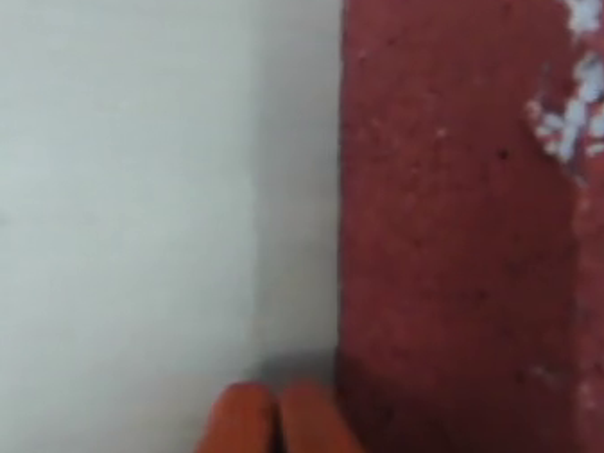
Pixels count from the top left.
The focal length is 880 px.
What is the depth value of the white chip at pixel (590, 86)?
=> around 3.6 in
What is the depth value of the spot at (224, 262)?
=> around 5.2 in
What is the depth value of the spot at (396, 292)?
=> around 4.8 in
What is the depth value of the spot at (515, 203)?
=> around 4.0 in
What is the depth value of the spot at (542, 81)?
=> around 3.8 in
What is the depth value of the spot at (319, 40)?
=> around 5.4 in
